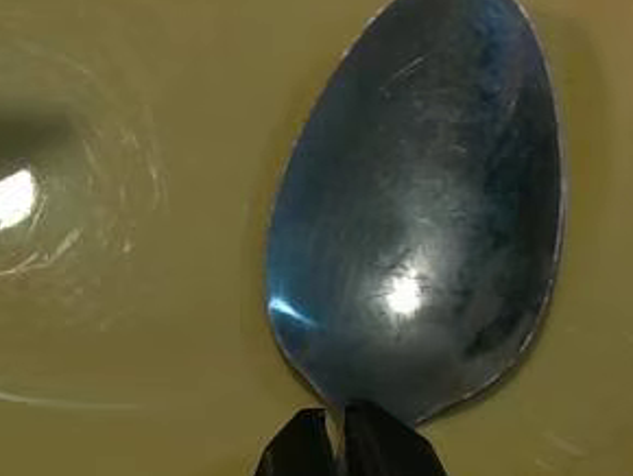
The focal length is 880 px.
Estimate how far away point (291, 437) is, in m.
0.09
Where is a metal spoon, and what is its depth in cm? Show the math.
Position in the image: (411, 260)
Edge pixels: (288, 162), (561, 230)
Span in pixels = √((561 − 288)² + (230 − 162)²) = 281 px
True span ≈ 3.6 cm
Distance from the camera = focal length × true span ÷ span in pixels = 880 × 3.6 ÷ 281 = 11.3 cm
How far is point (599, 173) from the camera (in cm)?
13.0
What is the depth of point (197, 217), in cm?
11.8
